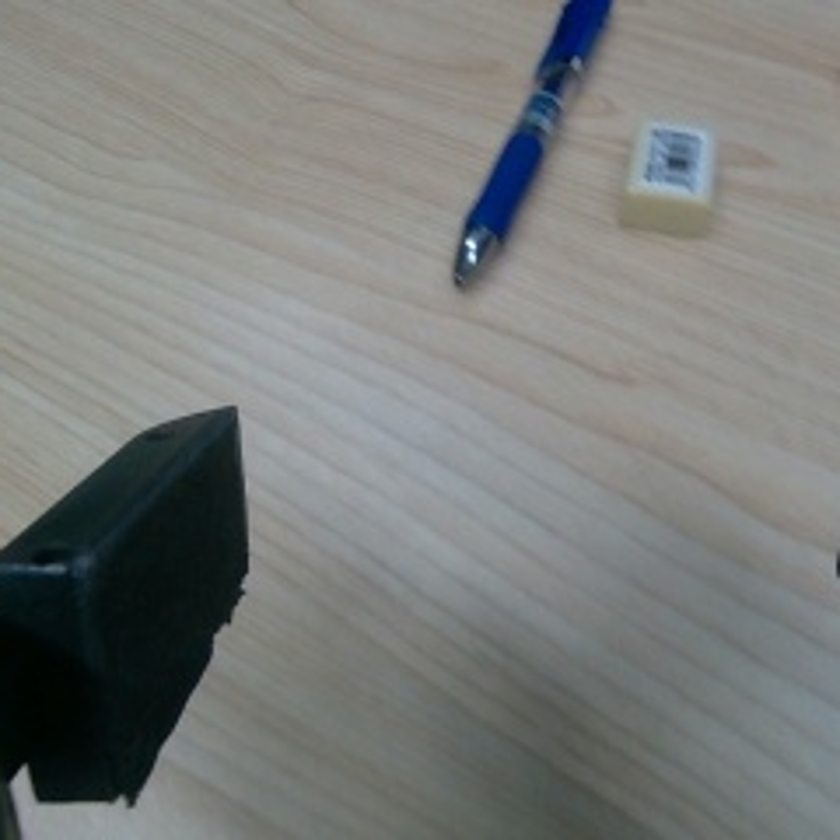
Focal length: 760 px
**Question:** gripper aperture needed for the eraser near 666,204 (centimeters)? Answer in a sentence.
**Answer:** To grasp the eraser near 666,204, the gripper must open about 2.1 cm.

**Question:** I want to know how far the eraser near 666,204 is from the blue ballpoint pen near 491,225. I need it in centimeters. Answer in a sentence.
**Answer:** The estimated distance from the blue ballpoint pen near 491,225 to the eraser near 666,204 is 4.6 cm.

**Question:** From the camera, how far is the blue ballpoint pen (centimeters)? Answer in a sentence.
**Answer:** The distance from the camera to the blue ballpoint pen is 19.5 cm.

